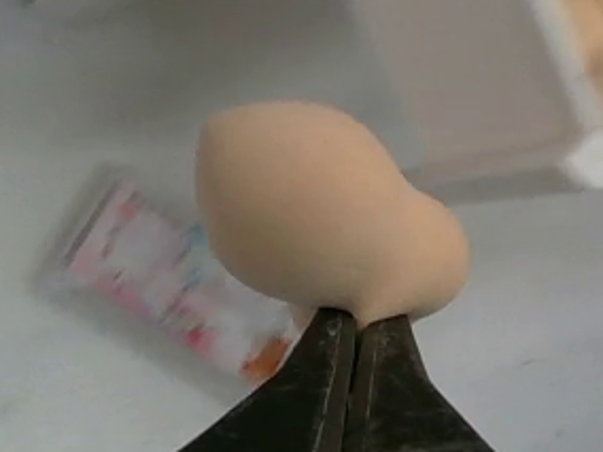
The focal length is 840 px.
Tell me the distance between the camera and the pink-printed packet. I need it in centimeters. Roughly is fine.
around 35 cm
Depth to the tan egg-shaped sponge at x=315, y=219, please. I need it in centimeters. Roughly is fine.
around 13 cm
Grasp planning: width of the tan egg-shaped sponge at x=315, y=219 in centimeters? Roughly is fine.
around 3 cm
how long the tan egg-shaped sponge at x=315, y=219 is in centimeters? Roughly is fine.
around 5 cm
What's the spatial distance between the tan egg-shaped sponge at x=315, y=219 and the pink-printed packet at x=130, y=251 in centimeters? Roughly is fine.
around 24 cm
